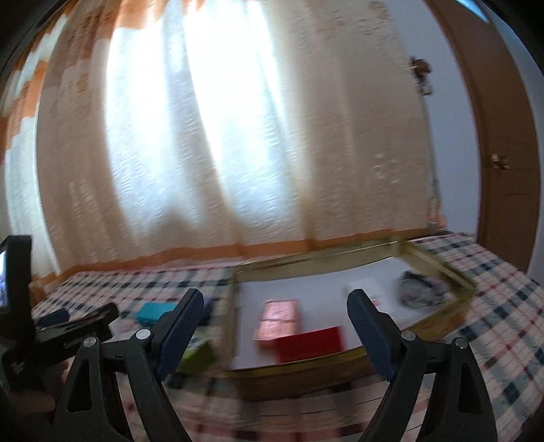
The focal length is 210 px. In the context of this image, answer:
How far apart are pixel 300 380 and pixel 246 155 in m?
0.358

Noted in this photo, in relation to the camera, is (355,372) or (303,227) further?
(303,227)

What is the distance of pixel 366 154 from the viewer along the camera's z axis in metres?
0.361

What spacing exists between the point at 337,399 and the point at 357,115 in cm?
43.5

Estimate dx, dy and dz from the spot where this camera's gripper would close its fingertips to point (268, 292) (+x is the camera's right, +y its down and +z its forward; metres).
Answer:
(-0.010, 0.050, 0.172)

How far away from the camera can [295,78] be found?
32.4 cm

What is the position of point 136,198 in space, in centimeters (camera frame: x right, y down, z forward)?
(-31.8, -8.2, 40.1)

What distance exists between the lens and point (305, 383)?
13.7 centimetres

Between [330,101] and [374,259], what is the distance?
11.97 inches

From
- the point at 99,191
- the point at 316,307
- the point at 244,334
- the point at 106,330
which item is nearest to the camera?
the point at 106,330

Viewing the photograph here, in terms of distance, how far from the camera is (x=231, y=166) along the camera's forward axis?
38.1cm

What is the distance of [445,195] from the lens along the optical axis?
0.439m

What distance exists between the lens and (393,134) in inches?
13.41

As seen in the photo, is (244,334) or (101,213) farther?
(101,213)

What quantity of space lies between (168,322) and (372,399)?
17.4cm

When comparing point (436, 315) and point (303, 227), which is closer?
point (436, 315)

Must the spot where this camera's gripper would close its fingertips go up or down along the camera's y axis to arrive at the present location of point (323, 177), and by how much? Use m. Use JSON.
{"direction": "up", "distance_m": 0.146}

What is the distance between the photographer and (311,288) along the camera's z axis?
301mm

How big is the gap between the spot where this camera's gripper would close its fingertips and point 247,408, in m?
0.120

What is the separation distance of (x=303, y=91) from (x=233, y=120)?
0.482 feet

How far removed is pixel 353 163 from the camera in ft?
1.221

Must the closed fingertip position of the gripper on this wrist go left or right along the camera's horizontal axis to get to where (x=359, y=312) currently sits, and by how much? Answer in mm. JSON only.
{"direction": "right", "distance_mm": 40}

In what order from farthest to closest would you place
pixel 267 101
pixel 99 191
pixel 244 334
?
1. pixel 99 191
2. pixel 267 101
3. pixel 244 334

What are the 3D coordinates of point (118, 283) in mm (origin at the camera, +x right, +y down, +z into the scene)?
(-377, 118, 394)

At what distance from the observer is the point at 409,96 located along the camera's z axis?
0.304 meters

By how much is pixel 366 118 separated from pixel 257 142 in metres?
0.217

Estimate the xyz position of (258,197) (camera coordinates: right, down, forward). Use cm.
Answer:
(-3.1, -7.0, 39.7)
